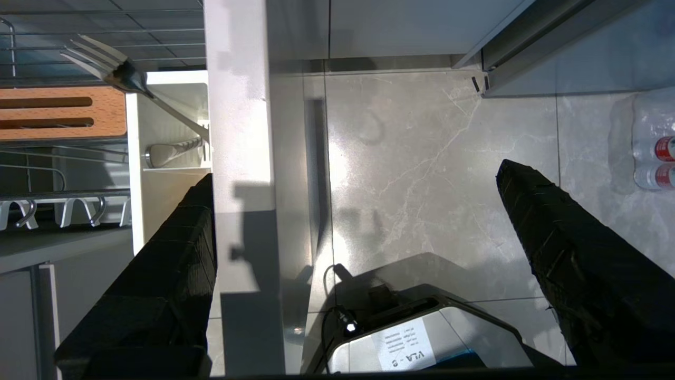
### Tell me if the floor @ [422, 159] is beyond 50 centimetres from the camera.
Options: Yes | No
Yes

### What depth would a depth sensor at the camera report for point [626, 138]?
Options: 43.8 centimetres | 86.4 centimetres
86.4 centimetres

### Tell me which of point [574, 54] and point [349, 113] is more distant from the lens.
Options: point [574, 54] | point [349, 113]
point [349, 113]

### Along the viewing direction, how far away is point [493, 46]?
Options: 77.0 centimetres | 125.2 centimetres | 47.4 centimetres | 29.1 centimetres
77.0 centimetres

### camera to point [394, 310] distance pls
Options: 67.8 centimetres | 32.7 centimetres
67.8 centimetres

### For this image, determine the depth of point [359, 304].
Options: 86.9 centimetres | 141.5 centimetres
86.9 centimetres

